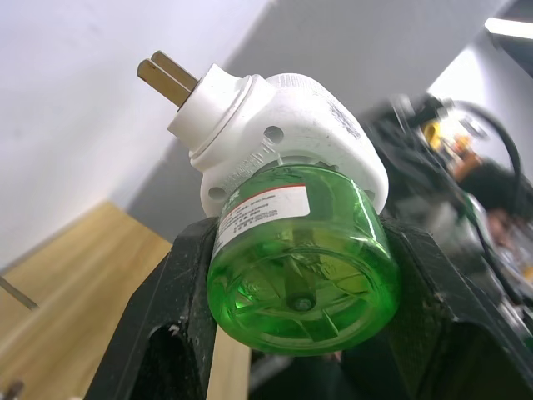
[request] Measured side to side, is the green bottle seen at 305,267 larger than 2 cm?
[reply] Yes
